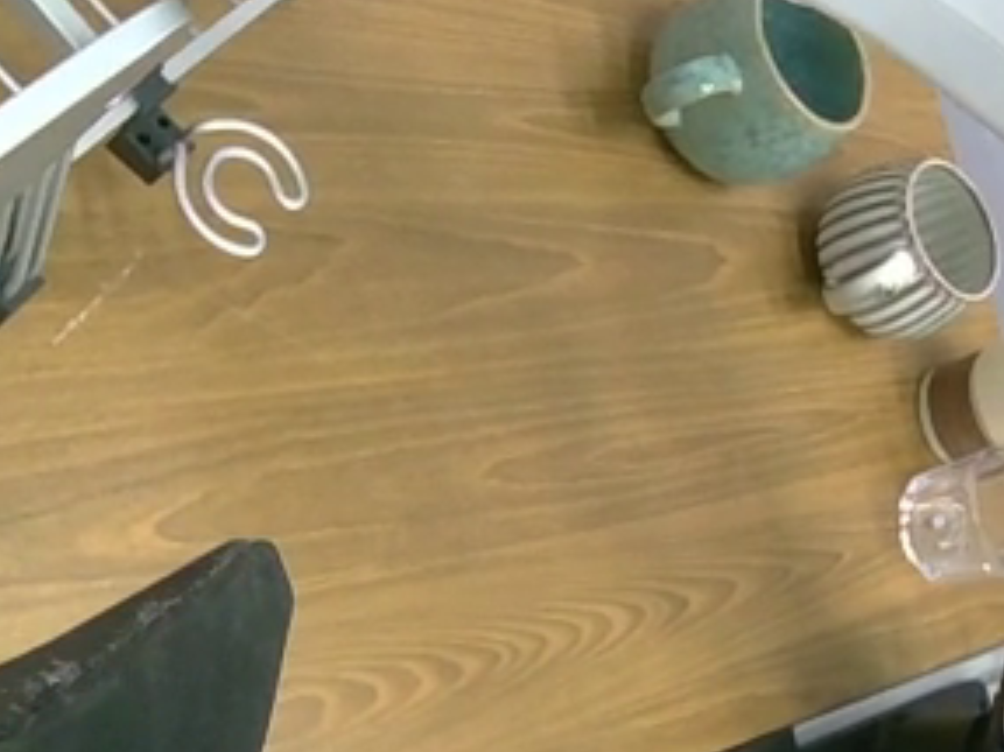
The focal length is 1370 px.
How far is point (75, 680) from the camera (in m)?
0.102
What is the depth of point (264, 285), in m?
0.539
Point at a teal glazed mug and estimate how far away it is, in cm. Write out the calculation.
Location: (757, 89)
Edges: (656, 39), (845, 137)
Apparent span = sqrt((845 - 656)**2 + (137 - 39)**2) = 213 px
True span ~ 11.0 cm
Distance from the camera = focal length * true span / apparent span = 1370 * 11.0 / 213 = 70.8 cm
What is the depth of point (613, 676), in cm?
61.9
